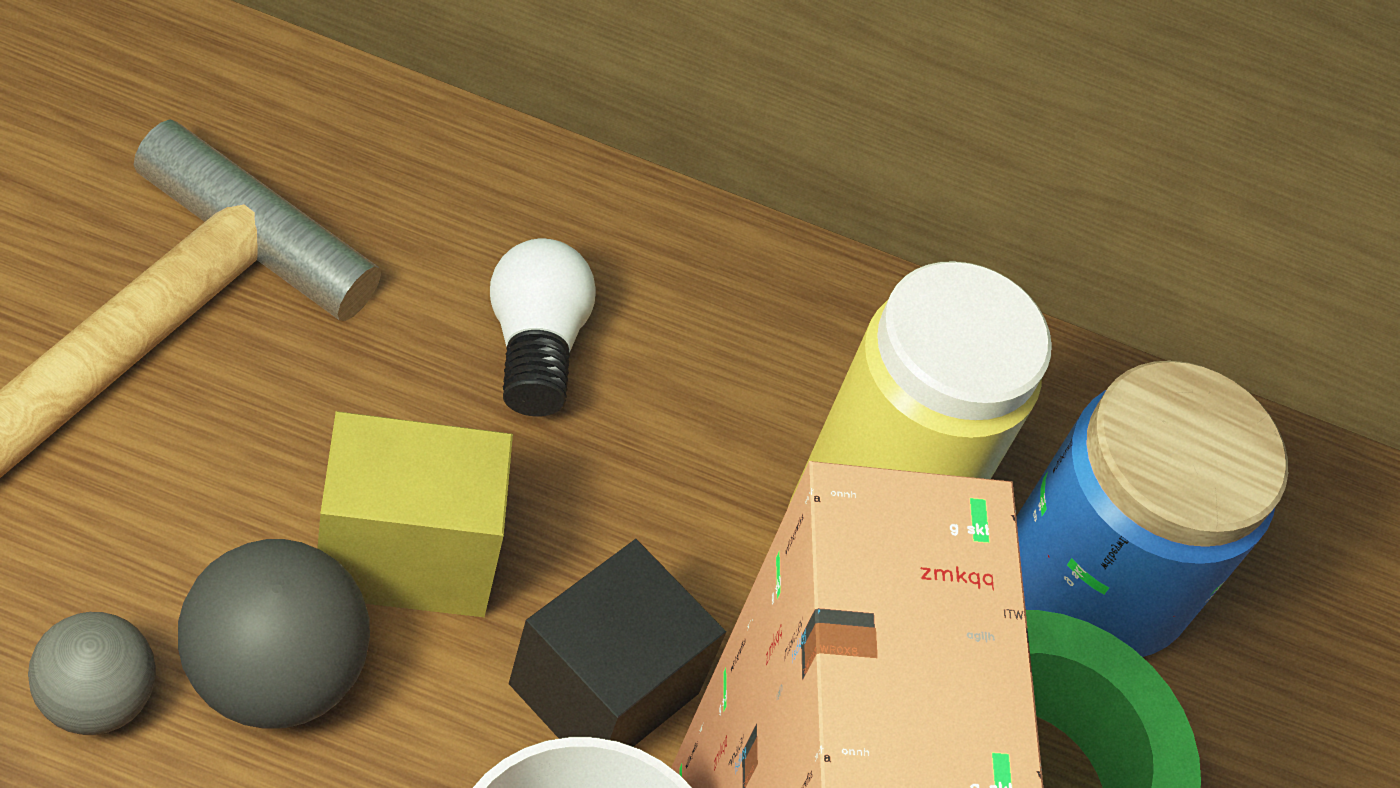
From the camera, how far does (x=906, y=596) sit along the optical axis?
1.906ft

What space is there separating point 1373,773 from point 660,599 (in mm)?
304

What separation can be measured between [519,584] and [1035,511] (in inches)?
8.01

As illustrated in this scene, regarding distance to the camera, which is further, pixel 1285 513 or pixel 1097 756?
pixel 1285 513

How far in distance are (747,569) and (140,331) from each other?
25.5cm

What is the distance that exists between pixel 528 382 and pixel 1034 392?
0.202 meters

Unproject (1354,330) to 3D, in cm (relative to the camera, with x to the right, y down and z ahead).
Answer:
(61.4, -6.0, 196.8)

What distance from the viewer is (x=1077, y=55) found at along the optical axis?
209.9 cm

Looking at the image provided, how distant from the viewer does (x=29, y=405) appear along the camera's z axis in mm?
782

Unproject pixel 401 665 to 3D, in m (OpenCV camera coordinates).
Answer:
(-0.111, 0.101, 0.781)

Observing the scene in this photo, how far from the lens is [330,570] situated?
731mm

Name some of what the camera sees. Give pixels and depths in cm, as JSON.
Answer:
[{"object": "hammer", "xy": [182, 282], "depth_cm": 82.6}, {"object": "jar", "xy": [1151, 502], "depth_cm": 75.7}]

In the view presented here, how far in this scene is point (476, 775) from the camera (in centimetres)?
76.2

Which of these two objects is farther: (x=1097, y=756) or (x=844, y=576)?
(x=1097, y=756)

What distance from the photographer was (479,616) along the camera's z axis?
797mm

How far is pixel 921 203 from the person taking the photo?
1950 mm

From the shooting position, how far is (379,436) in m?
0.757

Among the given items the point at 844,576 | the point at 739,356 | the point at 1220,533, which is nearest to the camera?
the point at 844,576
